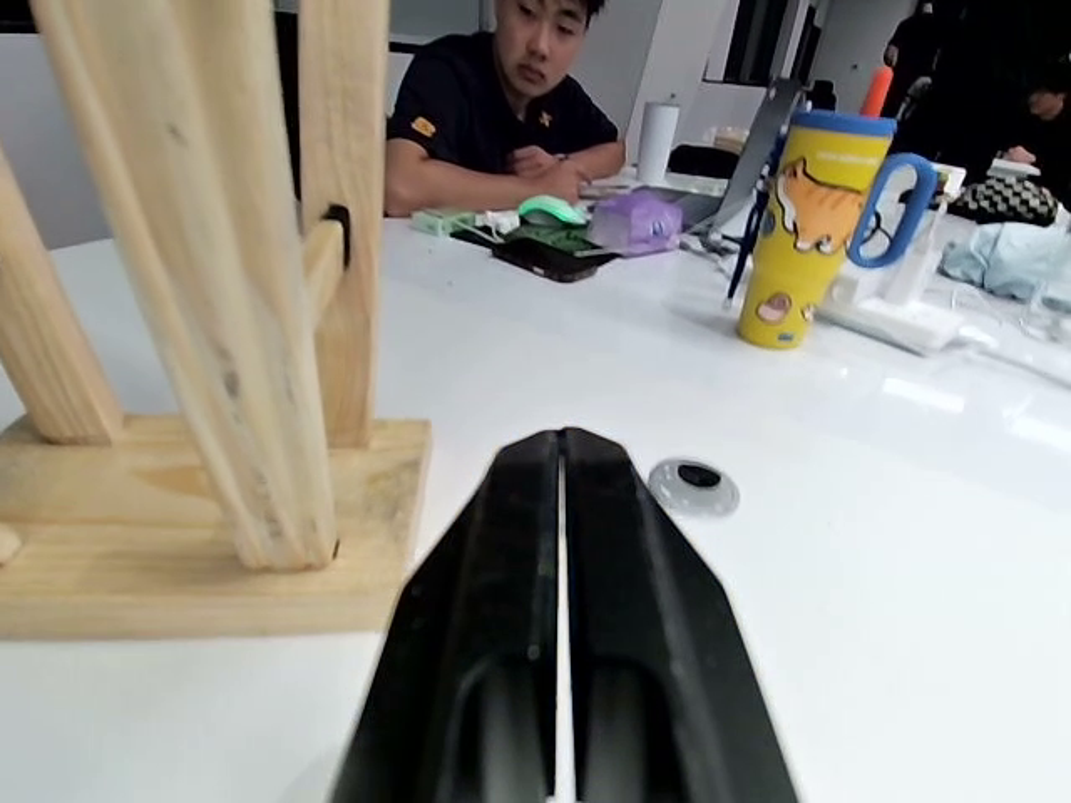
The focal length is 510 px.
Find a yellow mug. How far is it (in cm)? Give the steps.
Position in the image: (834, 171)
Edges: (763, 217), (905, 251)
Size in pixels = sqrt((905 - 763)^2 + (251 - 217)^2) = 146 px
Real size ≈ 13.5 cm
Depth = focal length * real size / size in pixels = 510 * 13.5 / 146 = 47.2 cm
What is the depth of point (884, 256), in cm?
48.8
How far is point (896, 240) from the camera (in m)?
0.479
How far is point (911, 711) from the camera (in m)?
0.220
